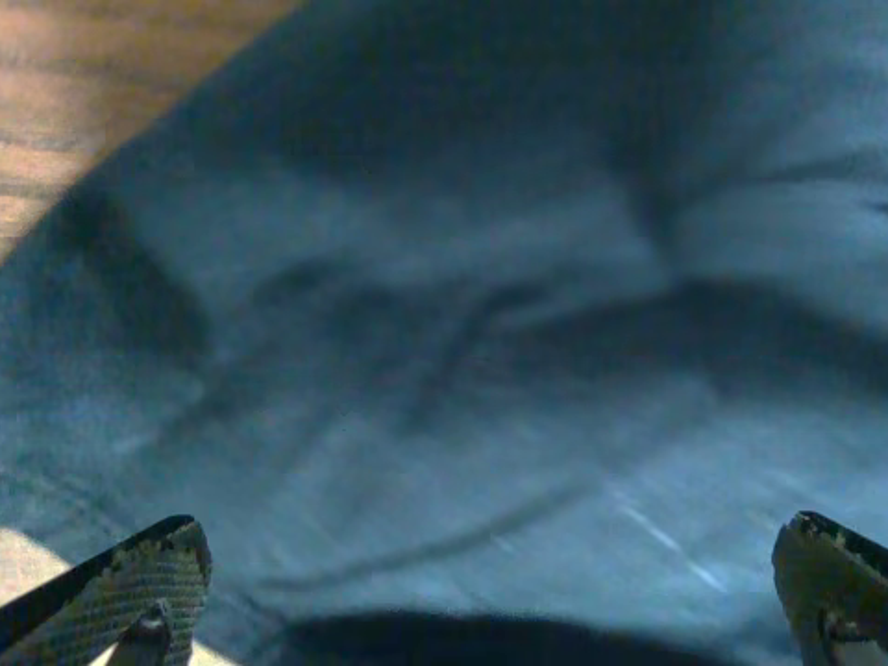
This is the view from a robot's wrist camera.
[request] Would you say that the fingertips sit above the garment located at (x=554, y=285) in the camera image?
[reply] no
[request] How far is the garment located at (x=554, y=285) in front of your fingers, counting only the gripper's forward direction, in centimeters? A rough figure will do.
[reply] roughly 5 cm
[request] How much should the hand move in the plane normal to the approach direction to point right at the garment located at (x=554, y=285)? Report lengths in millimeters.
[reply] 13 mm to the right and 24 mm up
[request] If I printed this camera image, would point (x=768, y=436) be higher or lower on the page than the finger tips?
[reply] higher
